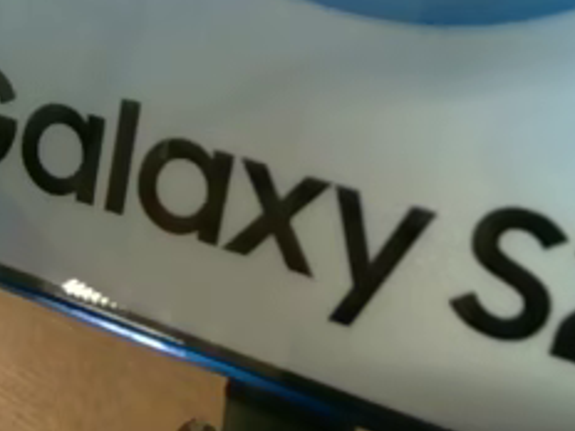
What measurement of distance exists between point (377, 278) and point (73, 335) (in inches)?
10.88

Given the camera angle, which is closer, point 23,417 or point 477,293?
point 477,293

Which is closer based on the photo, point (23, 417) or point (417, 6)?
point (417, 6)

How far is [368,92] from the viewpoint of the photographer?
5.8 cm

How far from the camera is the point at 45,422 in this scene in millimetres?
312

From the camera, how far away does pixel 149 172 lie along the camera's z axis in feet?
0.211

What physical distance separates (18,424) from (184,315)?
0.275 meters

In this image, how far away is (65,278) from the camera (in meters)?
0.068

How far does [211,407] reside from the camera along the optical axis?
305 millimetres

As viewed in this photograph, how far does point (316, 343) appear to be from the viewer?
62 mm

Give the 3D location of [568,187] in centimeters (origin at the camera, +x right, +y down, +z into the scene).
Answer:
(1.9, -0.2, 5.5)

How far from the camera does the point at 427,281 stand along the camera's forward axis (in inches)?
2.31

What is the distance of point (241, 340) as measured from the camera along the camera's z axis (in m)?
0.064

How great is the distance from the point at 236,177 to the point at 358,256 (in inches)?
0.44

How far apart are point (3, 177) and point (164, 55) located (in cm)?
1.9

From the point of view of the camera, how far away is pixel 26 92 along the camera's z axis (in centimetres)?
6.7

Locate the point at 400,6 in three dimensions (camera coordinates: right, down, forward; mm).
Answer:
(8, -15, 56)

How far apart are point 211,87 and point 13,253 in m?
0.024

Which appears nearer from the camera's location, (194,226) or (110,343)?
(194,226)

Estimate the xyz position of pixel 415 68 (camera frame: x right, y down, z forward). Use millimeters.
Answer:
(9, -10, 57)
